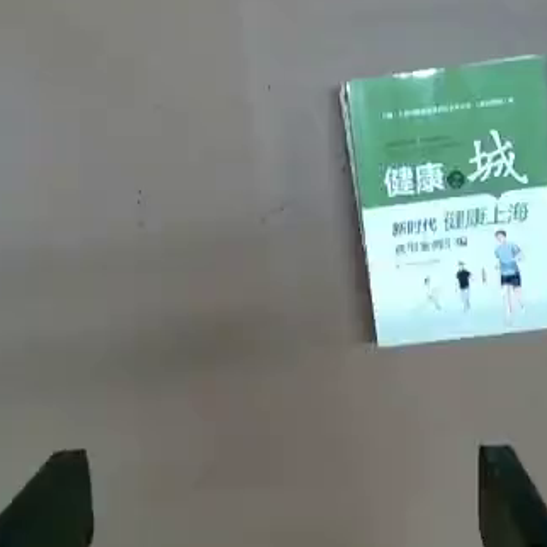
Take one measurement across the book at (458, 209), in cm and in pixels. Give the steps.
Actual size ≈ 23.9 cm
Opposite edges: (442, 69), (473, 336)
Size in the image = √((473 - 442)² + (336 - 69)²) = 269 px
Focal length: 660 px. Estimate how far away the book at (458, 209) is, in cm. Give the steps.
Distance from the camera = focal length × actual size / size in the image = 660 × 23.9 / 269 = 58.6 cm
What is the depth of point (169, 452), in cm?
64.6
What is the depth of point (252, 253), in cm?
62.5
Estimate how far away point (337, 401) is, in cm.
64.2
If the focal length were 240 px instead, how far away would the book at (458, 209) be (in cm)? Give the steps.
Distance from the camera = focal length × actual size / size in the image = 240 × 23.9 / 269 = 21.3 cm
